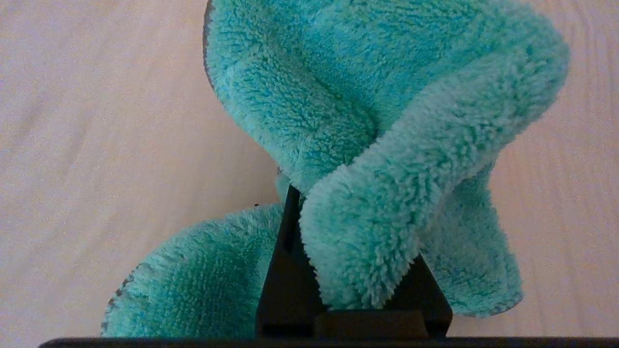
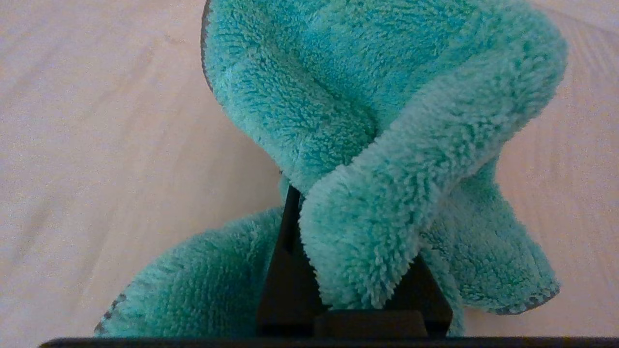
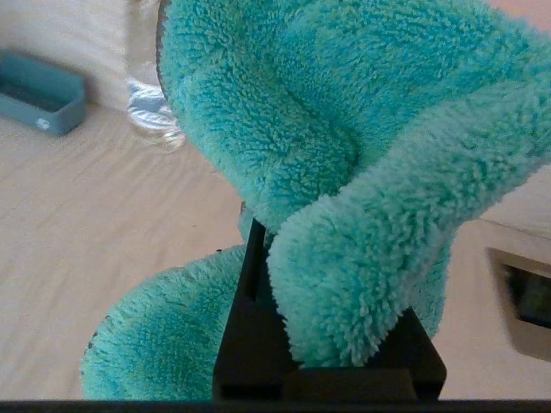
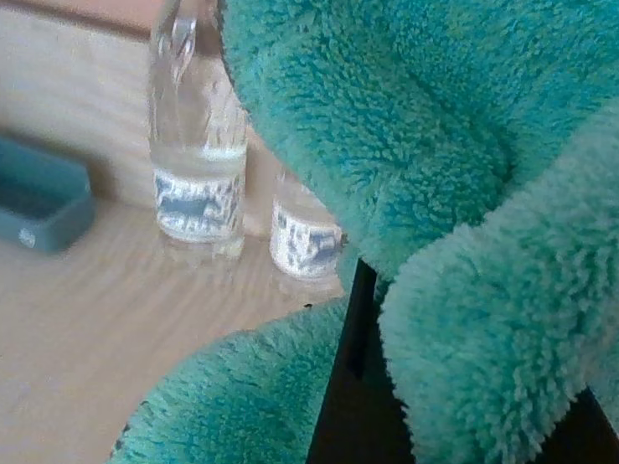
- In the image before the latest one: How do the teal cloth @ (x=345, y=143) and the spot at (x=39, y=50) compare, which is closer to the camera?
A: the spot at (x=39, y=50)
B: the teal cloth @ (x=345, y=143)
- B
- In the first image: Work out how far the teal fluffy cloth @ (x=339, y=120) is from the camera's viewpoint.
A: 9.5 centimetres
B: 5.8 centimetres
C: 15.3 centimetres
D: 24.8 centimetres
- A
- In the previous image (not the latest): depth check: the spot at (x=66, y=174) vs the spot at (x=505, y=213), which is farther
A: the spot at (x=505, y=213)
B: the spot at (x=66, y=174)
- A
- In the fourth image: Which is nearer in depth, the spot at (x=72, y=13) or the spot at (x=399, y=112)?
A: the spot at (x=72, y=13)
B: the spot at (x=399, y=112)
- B
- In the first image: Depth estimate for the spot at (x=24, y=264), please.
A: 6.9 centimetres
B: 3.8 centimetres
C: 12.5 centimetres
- C
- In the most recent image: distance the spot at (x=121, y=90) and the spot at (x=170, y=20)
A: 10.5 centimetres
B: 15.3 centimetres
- A
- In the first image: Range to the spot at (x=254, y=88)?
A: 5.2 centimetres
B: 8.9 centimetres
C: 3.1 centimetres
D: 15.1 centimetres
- B
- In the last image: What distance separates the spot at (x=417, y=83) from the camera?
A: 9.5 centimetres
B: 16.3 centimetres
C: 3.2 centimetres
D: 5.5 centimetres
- A
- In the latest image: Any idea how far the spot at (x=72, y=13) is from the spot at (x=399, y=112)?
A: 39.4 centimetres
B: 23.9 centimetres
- A
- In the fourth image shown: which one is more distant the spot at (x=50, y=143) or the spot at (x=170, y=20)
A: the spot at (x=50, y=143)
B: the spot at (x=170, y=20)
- A
